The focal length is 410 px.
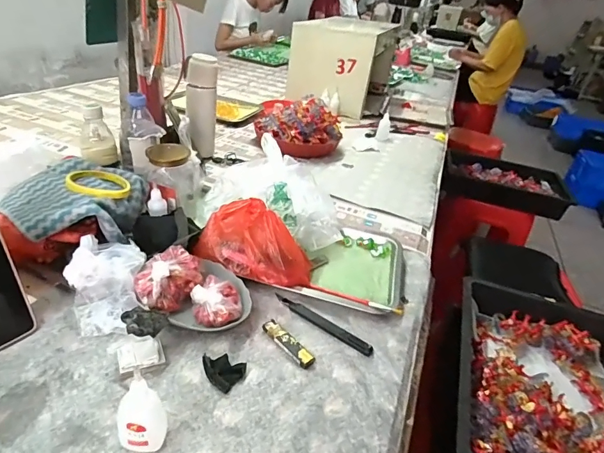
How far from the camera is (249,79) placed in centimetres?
174.3

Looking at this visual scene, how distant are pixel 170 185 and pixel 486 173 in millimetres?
1346

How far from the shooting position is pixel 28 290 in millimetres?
523

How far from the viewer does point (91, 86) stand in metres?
1.31

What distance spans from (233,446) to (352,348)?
192 millimetres

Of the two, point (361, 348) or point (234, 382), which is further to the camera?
point (361, 348)

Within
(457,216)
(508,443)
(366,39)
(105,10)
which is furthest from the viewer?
(457,216)

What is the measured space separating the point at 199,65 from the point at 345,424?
2.409 ft

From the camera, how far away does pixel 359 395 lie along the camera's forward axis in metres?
0.47

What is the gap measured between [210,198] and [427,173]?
60.9 centimetres

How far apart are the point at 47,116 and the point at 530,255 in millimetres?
1398

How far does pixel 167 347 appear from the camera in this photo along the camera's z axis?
0.48 meters

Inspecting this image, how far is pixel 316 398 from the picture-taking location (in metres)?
0.46

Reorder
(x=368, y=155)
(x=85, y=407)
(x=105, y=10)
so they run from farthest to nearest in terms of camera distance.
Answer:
(x=368, y=155) > (x=105, y=10) > (x=85, y=407)

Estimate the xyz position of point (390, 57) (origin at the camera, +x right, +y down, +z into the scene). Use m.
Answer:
(0.366, -0.707, 1.747)

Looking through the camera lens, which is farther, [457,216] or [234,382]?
[457,216]

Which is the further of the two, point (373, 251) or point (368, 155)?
point (368, 155)

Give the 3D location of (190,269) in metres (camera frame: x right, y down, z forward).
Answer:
(-0.149, 0.058, 0.535)

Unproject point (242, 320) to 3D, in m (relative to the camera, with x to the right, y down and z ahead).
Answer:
(-0.078, 0.123, 0.531)

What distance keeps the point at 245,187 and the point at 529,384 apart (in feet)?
1.95

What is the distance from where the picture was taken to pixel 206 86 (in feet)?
2.87

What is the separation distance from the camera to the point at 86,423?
1.283 ft

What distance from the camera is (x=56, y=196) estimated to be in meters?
0.57
